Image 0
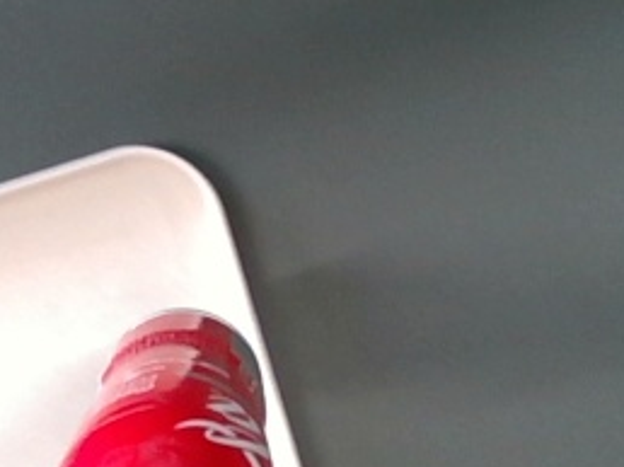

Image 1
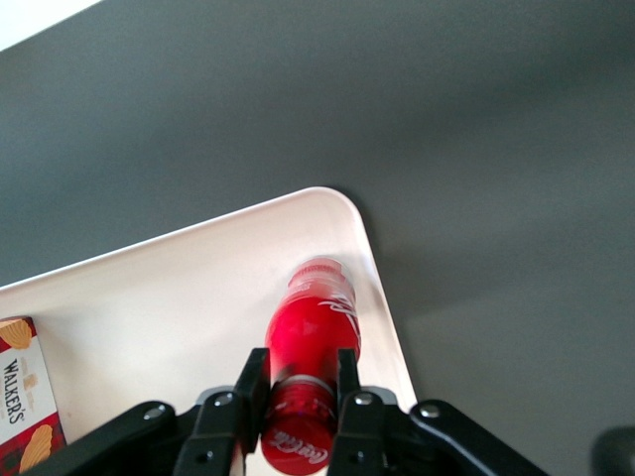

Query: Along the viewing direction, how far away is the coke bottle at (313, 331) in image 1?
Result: 16.7 cm.
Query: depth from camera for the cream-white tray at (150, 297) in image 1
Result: 32.4 cm.
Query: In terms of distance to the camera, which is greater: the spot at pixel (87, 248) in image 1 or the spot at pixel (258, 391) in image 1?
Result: The spot at pixel (87, 248) in image 1.
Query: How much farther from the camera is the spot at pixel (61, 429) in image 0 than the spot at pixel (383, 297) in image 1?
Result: 7.9 cm.
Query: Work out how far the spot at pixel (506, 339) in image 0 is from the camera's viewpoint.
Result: 39.3 cm.
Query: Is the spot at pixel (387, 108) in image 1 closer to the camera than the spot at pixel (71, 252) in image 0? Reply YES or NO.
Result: YES.
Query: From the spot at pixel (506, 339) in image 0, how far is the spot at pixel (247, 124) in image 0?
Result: 13.7 cm.
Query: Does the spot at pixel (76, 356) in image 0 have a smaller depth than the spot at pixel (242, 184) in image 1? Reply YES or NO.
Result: NO.
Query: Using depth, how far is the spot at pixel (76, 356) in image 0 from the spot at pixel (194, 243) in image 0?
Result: 7.0 cm.
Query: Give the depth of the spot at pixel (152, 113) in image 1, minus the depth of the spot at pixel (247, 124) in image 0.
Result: -7.5 cm.
